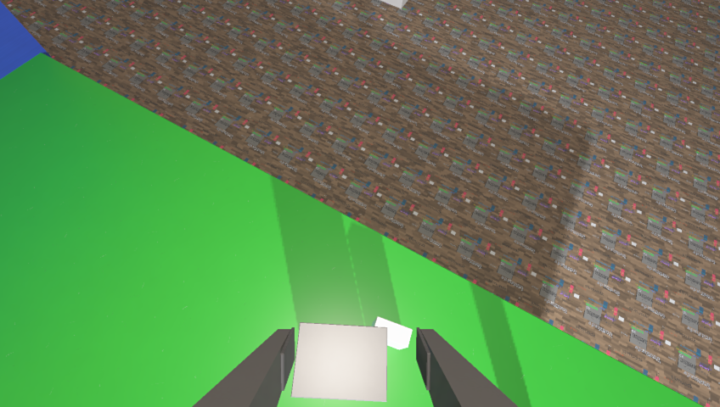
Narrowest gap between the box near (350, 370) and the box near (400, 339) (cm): 0.7
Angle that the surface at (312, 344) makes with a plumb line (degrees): 90
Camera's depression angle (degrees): 64
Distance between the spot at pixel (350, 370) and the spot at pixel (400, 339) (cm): 18.7
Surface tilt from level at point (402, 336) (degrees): 0
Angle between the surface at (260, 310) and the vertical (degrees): 90
